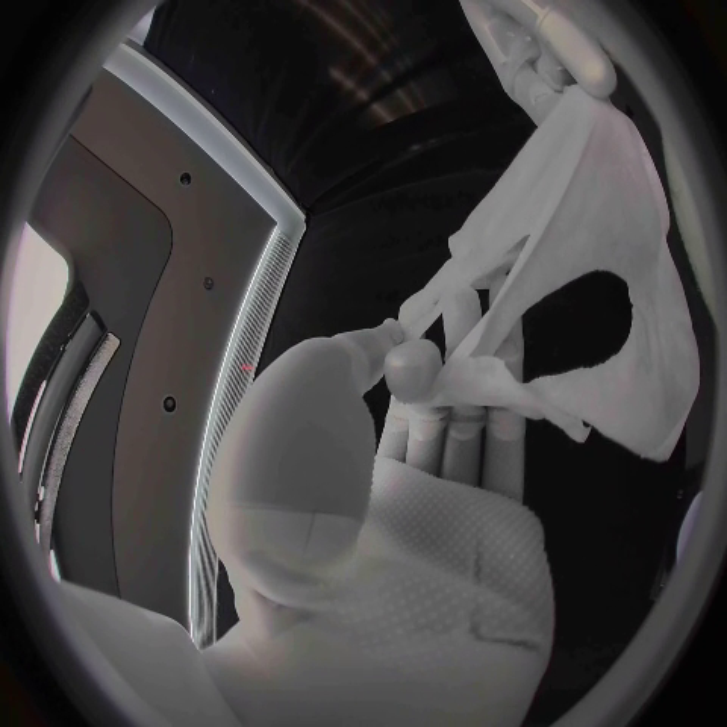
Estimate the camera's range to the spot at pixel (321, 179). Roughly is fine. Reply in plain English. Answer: Depth: 47 in.
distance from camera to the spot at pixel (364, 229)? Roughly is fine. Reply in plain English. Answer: The depth is 40 in.
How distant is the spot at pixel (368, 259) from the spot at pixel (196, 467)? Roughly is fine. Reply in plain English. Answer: About 49 in, straight-line.
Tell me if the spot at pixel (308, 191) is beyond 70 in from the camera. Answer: No
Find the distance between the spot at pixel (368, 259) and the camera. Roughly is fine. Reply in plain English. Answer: 36 in.
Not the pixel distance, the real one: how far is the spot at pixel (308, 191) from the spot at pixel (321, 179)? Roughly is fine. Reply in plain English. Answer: Somewhere around 6 in.
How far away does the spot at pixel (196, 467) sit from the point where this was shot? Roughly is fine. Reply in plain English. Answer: Somewhere near 32 in.
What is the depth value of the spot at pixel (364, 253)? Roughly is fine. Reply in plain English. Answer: Estimated at 37 in.
